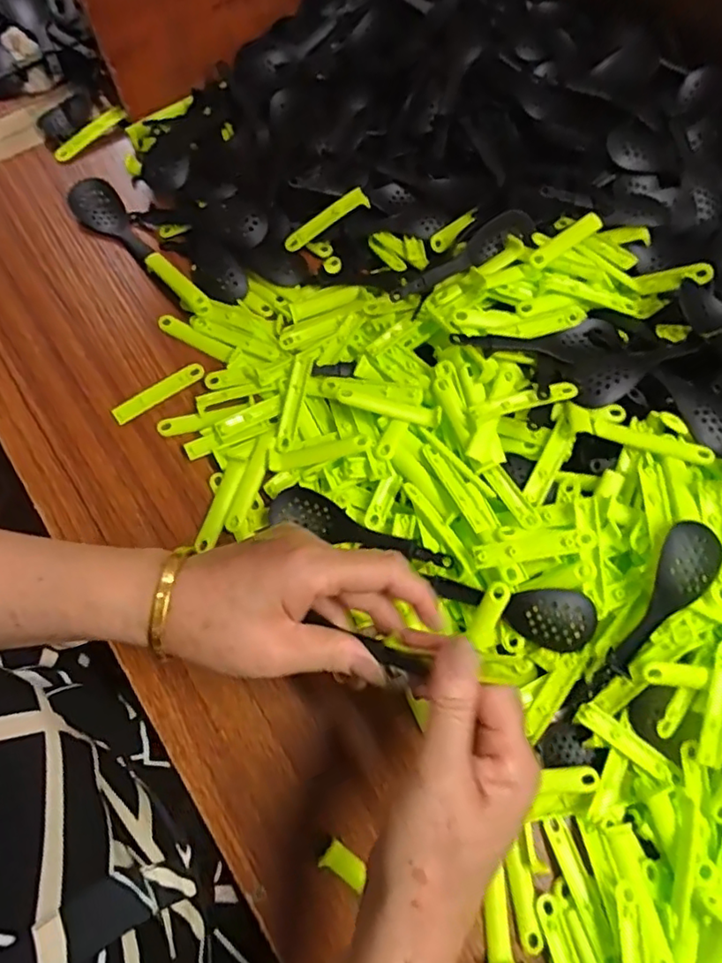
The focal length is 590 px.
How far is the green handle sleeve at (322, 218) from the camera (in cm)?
49.0
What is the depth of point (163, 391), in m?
0.457
